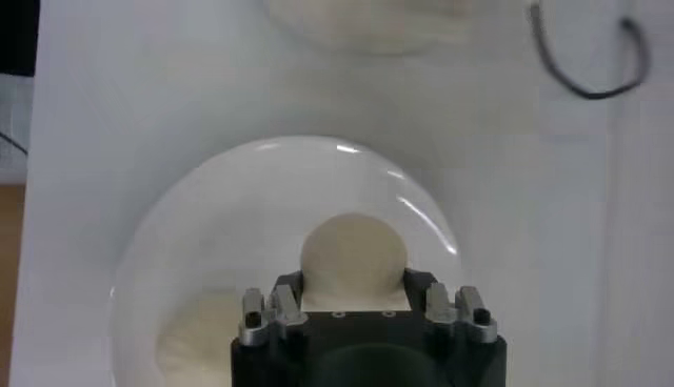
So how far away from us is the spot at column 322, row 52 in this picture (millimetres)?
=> 332 millimetres
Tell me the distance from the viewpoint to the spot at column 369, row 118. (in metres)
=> 0.344 metres
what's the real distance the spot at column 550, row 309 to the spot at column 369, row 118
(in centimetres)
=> 30.3 centimetres
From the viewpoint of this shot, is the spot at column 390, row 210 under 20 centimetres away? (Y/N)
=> N
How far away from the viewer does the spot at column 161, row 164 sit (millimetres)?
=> 298 millimetres
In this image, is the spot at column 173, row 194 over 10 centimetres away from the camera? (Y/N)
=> Y
